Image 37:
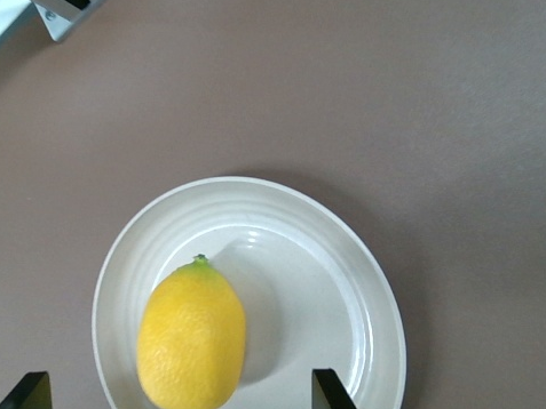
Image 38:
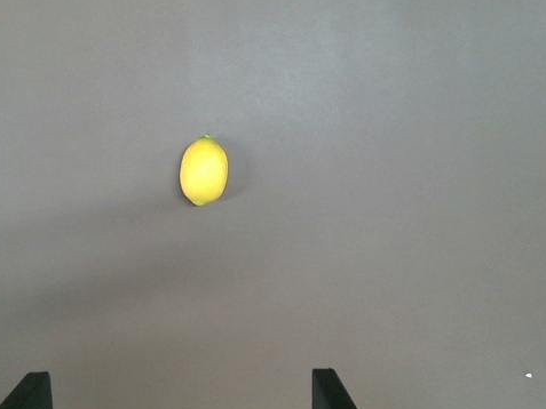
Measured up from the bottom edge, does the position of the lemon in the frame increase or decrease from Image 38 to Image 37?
Decrease
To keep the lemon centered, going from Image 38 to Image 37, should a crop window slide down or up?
Down
